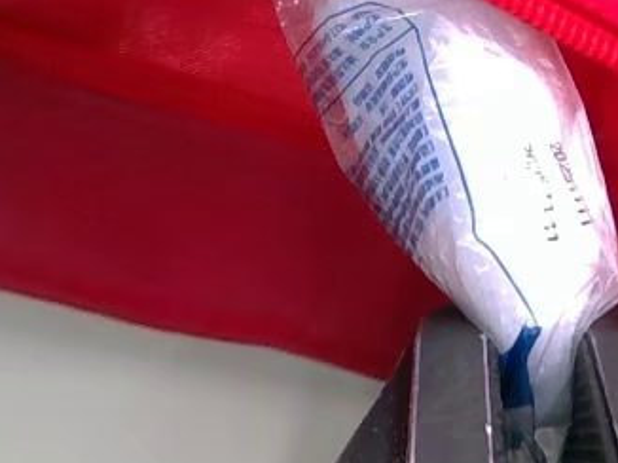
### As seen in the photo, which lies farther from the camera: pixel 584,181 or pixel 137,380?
Comparing how far pixel 584,181 and pixel 137,380 are from the camera, the farther is pixel 137,380.

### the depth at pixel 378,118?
The camera depth at pixel 378,118 is 82 mm.

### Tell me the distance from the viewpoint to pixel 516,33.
The camera sees pixel 516,33 at a depth of 81 mm.

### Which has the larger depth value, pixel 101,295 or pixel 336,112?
Comparing how far pixel 101,295 and pixel 336,112 are from the camera, the farther is pixel 101,295.

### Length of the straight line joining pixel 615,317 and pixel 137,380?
The 3D distance between pixel 615,317 and pixel 137,380 comes to 69 mm.

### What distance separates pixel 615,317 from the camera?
In this image, the depth of pixel 615,317 is roughly 73 mm.

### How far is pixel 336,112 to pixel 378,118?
Pixel 378,118 lies at a distance from pixel 336,112 of about 7 mm.

